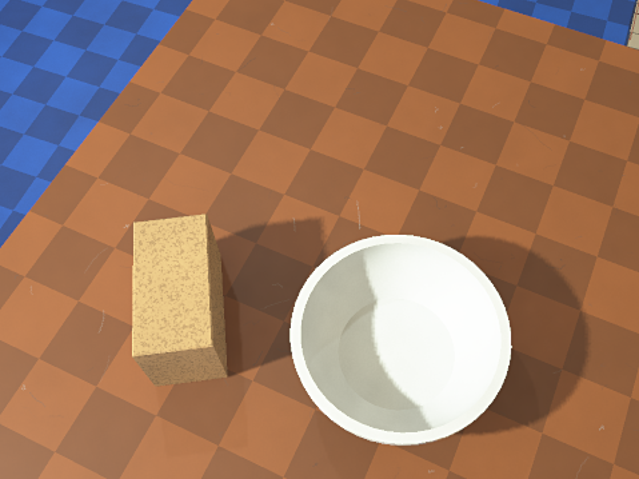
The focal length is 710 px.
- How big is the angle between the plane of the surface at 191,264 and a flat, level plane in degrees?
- 0°
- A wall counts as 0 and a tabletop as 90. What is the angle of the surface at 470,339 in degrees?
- 44°
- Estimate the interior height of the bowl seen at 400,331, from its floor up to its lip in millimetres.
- 30 mm
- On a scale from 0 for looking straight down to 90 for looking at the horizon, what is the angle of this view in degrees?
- 28°
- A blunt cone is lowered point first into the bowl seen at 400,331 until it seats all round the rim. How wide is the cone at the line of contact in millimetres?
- 96 mm
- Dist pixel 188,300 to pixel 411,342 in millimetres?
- 117 mm
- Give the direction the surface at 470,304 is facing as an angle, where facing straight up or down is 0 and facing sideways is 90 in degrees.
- 58°
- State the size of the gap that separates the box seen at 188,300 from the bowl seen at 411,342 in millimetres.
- 35 mm
